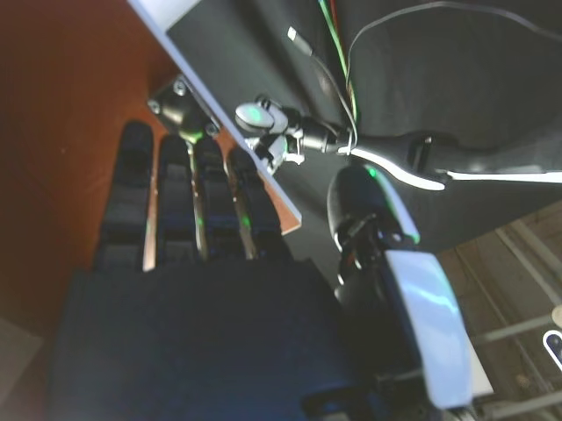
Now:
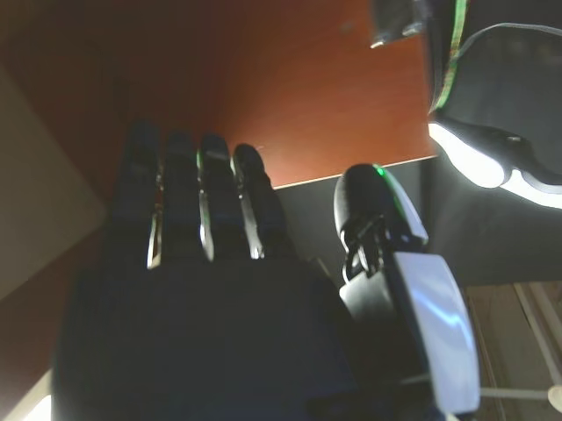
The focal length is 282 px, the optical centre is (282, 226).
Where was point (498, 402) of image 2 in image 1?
[513, 337]
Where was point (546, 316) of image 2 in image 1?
[528, 243]
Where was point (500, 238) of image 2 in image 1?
[450, 200]
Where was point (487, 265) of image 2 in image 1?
[448, 228]
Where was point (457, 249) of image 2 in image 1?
hidden
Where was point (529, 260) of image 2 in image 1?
[484, 210]
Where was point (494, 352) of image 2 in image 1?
[495, 291]
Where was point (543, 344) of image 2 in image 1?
[533, 271]
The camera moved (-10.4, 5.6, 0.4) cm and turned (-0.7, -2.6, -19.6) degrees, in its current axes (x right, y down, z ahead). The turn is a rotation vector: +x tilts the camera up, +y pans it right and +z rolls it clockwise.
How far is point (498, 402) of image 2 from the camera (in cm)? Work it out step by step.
In image 1: (513, 337)
Lens distortion: too large to triangulate
Estimated depth ≈ 141.2 cm
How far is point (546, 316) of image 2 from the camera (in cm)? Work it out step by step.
In image 1: (528, 243)
Lens distortion: too large to triangulate
Estimated depth ≈ 146.1 cm
